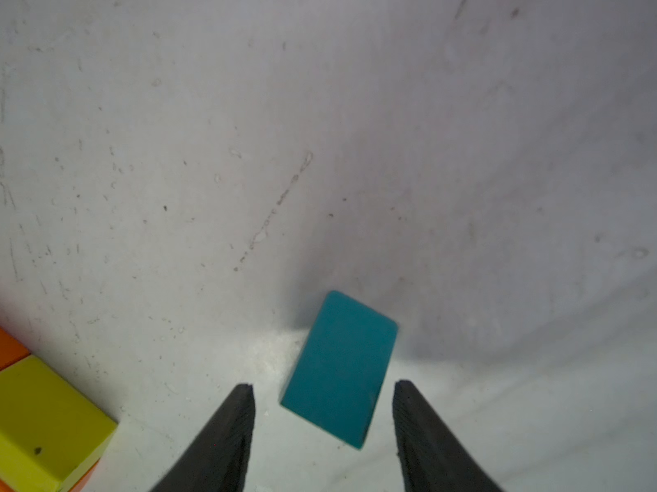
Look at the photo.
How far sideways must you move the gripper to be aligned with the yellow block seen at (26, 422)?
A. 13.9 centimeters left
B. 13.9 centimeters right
A.
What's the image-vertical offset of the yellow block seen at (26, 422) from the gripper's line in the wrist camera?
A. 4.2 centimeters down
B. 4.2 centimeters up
A.
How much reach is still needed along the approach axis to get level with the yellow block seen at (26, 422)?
1.6 centimeters
